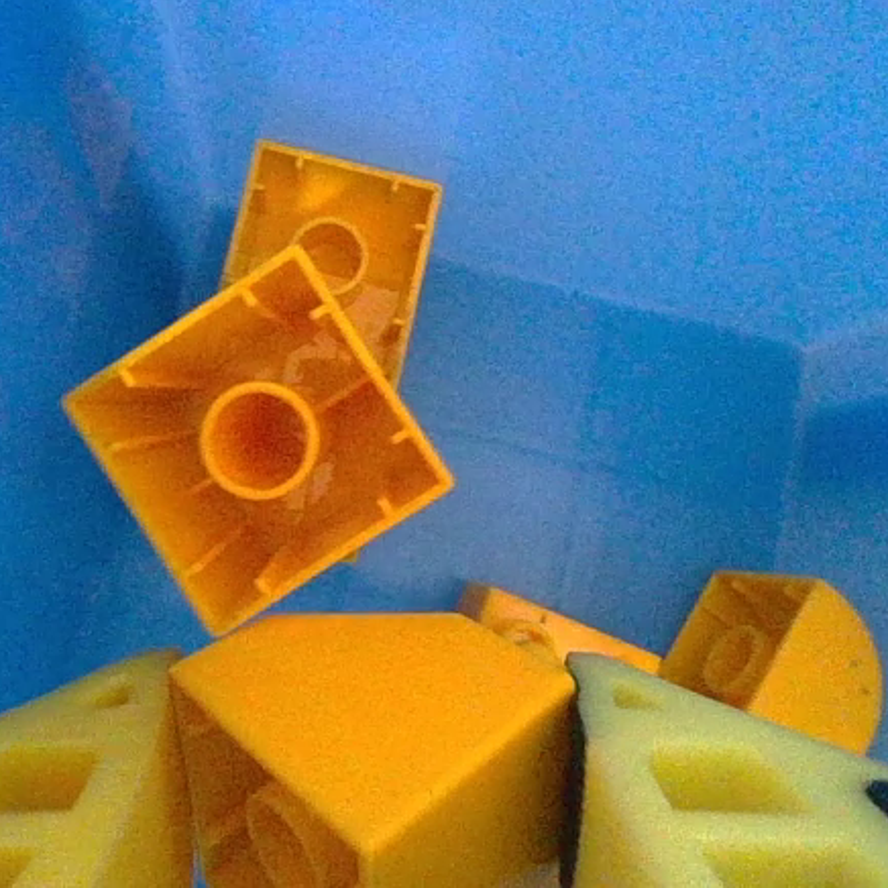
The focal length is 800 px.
What movement along the gripper's own three axes takes its tips to the yellow lego @ (x=349, y=695)?
-> left: 0.002 metres, up: 0.013 metres, back: 0.011 metres
